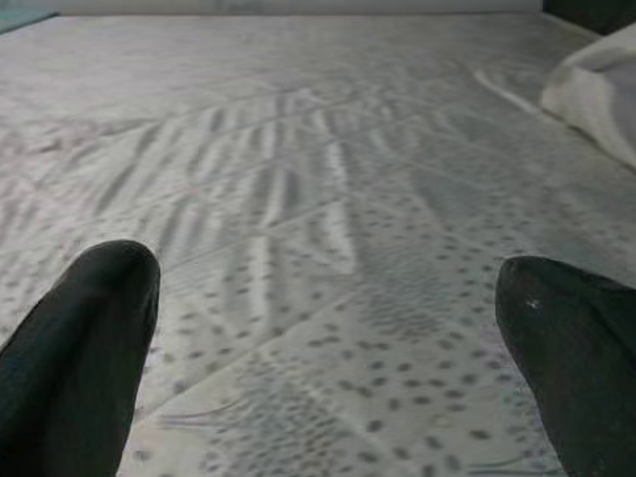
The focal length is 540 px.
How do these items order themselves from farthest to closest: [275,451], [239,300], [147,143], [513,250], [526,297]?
[147,143] → [513,250] → [239,300] → [275,451] → [526,297]

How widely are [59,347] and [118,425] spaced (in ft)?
0.08

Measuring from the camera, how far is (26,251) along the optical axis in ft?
1.28

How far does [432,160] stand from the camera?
1.836 feet

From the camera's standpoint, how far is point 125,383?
0.278ft

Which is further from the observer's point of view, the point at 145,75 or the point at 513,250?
the point at 145,75

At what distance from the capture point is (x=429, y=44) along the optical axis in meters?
1.05

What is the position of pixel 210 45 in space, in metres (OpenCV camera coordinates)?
(-0.206, -0.372, 1.021)

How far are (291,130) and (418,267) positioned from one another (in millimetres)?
300

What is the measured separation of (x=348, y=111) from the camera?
0.69 m

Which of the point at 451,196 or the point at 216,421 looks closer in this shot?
the point at 216,421

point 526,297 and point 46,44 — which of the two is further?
point 46,44

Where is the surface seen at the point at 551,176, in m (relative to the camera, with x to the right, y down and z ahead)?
(0.231, -0.061, 0.540)

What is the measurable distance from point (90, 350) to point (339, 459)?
8.05 inches

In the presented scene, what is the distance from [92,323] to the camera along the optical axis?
7.1 cm

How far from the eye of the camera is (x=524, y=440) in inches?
10.28

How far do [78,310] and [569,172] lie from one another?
56.1 centimetres

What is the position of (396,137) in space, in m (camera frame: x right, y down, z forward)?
(0.089, -0.115, 0.614)

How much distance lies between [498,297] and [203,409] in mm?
204

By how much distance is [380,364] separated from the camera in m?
0.30

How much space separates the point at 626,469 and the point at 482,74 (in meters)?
0.88

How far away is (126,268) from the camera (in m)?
0.09

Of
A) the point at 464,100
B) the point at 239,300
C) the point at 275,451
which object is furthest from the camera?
the point at 464,100
